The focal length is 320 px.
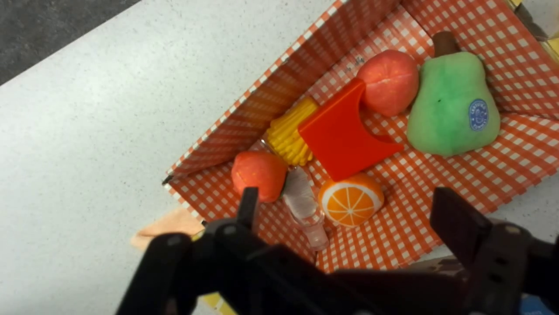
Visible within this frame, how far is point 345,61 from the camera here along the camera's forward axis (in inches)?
11.88

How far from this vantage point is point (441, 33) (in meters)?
0.253

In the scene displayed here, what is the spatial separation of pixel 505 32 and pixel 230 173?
9.60 inches

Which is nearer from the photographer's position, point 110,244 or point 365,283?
point 365,283

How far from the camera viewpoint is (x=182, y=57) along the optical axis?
1.093ft

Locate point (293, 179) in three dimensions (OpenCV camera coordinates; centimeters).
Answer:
(1.2, 2.2, 32.3)

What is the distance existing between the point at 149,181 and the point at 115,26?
0.173 m

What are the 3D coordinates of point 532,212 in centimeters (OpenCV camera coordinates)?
(24.5, 5.3, 31.2)

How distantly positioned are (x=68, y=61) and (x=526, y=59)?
1.399 ft

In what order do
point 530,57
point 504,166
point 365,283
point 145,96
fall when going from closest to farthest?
point 365,283
point 530,57
point 504,166
point 145,96

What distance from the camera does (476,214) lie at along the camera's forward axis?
5.01 inches

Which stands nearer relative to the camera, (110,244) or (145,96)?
(145,96)

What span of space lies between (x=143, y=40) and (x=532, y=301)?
16.51 inches

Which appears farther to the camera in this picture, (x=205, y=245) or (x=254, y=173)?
(x=254, y=173)

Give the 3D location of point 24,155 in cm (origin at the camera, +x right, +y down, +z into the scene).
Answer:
(-32.1, -0.3, 40.2)

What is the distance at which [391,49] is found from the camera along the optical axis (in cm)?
29.0

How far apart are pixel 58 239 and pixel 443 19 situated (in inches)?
19.98

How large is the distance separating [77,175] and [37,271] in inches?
6.86

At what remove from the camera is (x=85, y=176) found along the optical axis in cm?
39.4

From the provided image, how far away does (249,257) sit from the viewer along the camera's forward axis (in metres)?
0.094

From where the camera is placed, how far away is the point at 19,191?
1.372 ft

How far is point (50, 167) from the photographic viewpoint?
0.400m

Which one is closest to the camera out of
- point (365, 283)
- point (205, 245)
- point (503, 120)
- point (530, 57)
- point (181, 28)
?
point (365, 283)
